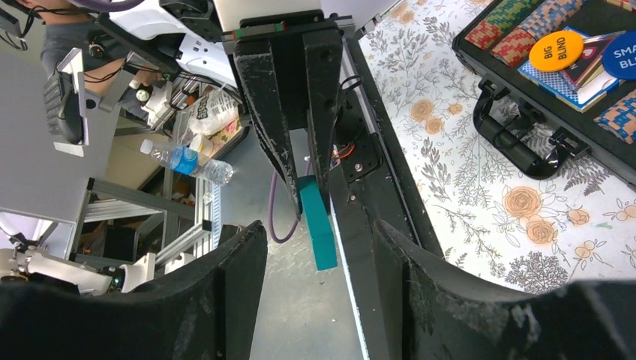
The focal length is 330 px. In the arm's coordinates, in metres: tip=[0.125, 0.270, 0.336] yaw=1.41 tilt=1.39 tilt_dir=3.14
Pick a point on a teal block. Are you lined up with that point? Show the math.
Teal block: pixel (321, 232)
Where the gripper would land if it went straight down: (505, 293)
Error right in the image ≈ -0.022 m
Error up in the image ≈ 0.007 m
Image right, in the arm's axes = (cos(yaw), sin(yaw)) = (cos(1.41), sin(1.41)) = (0.160, 0.987)
Image up, in the arm's axes = (-sin(yaw), cos(yaw)) = (-0.987, 0.160)
Move = error right × image right + error up × image up = -0.022 × (0.160, 0.987) + 0.007 × (-0.987, 0.160) = (-0.010, -0.021) m
New position = tip + move = (0.125, 0.270) + (-0.010, -0.021) = (0.115, 0.249) m
Distance to move = √((-0.010)² + (-0.021)²) = 0.023 m
Lined up (within 0.02 m)? 0.023 ≥ 0.02, so no
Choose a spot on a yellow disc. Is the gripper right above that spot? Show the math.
Yellow disc: pixel (555, 52)
Where the gripper would land if it went straight down: (505, 293)
Error right in the image ≈ 0.124 m
Error up in the image ≈ 0.234 m
Image right, in the arm's axes = (cos(yaw), sin(yaw)) = (cos(1.41), sin(1.41)) = (0.160, 0.987)
Image up, in the arm's axes = (-sin(yaw), cos(yaw)) = (-0.987, 0.160)
Move = error right × image right + error up × image up = 0.124 × (0.160, 0.987) + 0.234 × (-0.987, 0.160) = (-0.211, 0.160) m
New position = tip + move = (0.125, 0.270) + (-0.211, 0.160) = (-0.086, 0.430) m
Distance to move = √((-0.211)² + 0.160²) = 0.265 m
Lined up (within 0.02 m)? 0.265 ≥ 0.02, so no
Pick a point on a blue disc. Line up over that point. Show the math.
Blue disc: pixel (619, 55)
Where the gripper would land if it went straight down: (505, 293)
Error right in the image ≈ 0.167 m
Error up in the image ≈ 0.201 m
Image right, in the arm's axes = (cos(yaw), sin(yaw)) = (cos(1.41), sin(1.41)) = (0.160, 0.987)
Image up, in the arm's axes = (-sin(yaw), cos(yaw)) = (-0.987, 0.160)
Move = error right × image right + error up × image up = 0.167 × (0.160, 0.987) + 0.201 × (-0.987, 0.160) = (-0.172, 0.197) m
New position = tip + move = (0.125, 0.270) + (-0.172, 0.197) = (-0.047, 0.467) m
Distance to move = √((-0.172)² + 0.197²) = 0.262 m
Lined up already (within 0.02 m)? 0.262 ≥ 0.02, so no
